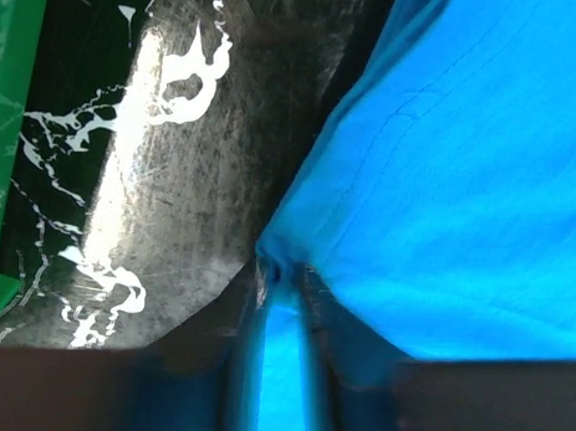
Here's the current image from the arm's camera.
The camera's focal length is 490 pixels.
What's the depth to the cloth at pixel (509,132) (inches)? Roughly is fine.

Approximately 5 inches

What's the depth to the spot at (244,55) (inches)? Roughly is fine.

Approximately 5 inches

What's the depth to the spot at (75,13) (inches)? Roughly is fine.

Approximately 5 inches

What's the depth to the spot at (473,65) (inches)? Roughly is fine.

Approximately 5 inches

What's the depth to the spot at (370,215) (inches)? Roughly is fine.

Approximately 6 inches

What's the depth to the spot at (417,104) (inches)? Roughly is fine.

Approximately 5 inches

